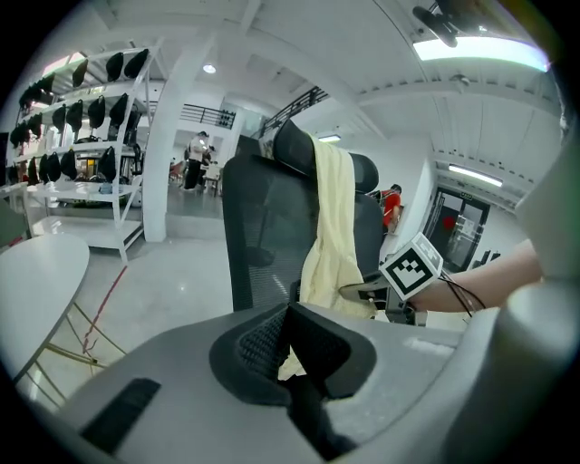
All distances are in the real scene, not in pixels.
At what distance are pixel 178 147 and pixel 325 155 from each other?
766.2 centimetres

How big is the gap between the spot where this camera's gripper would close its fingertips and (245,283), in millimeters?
179

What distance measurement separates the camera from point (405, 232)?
2.358 meters

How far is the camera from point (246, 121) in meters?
5.859

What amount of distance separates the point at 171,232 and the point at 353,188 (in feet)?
6.780

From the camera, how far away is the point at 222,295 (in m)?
1.002

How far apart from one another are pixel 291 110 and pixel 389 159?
3741 millimetres

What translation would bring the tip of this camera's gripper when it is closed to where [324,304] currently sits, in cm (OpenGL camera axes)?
(7.3, -10.6, -17.0)

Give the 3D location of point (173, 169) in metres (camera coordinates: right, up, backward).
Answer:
(-4.873, 2.662, -4.494)

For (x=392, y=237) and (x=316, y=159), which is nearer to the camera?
(x=316, y=159)

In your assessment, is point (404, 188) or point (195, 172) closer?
point (404, 188)

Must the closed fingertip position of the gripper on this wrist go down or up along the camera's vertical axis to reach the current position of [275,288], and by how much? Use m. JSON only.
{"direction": "down", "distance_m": 0.067}

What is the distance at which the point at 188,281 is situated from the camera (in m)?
1.010

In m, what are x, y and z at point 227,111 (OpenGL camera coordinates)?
(-2.960, 5.903, -5.070)

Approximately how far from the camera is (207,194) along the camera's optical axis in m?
3.390

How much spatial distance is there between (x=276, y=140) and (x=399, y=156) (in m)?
3.292

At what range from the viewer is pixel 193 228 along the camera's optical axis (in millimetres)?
1615

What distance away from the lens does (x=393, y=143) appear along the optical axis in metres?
2.214

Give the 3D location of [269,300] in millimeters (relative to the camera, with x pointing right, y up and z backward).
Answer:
(-41, -145, -274)

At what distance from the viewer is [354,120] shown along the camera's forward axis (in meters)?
2.413

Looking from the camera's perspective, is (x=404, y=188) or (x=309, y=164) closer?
(x=309, y=164)

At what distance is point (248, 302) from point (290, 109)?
19.196ft

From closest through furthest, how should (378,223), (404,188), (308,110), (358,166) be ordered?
(358,166)
(378,223)
(404,188)
(308,110)

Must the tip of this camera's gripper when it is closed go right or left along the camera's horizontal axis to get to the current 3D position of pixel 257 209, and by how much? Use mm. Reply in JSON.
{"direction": "left", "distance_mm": 72}

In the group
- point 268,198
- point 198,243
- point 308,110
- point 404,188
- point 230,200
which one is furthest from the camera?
point 308,110

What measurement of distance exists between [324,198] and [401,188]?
2964mm

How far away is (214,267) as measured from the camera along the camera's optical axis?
4.261 feet
